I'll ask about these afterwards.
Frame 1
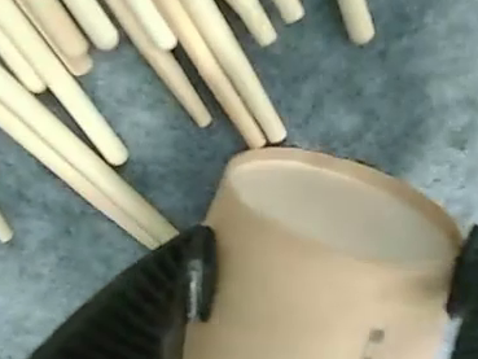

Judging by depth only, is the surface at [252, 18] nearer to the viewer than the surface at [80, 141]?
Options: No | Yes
Yes
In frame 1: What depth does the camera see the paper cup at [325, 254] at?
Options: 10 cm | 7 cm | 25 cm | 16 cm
10 cm
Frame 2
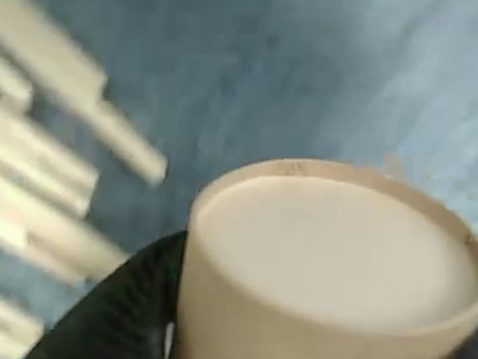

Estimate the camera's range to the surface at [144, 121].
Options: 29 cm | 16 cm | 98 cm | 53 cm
16 cm
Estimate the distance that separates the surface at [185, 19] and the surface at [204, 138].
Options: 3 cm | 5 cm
3 cm
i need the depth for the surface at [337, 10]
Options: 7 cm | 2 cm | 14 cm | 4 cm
14 cm
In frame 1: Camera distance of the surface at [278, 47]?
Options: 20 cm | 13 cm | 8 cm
13 cm
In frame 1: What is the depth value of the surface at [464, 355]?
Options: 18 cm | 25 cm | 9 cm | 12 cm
9 cm
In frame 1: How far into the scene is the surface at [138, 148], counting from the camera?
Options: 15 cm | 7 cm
15 cm
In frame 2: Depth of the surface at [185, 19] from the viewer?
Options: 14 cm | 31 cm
14 cm
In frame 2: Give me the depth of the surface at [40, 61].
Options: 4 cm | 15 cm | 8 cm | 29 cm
15 cm
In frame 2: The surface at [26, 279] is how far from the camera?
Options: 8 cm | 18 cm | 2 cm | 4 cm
18 cm
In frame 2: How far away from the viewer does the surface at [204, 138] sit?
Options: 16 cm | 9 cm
16 cm
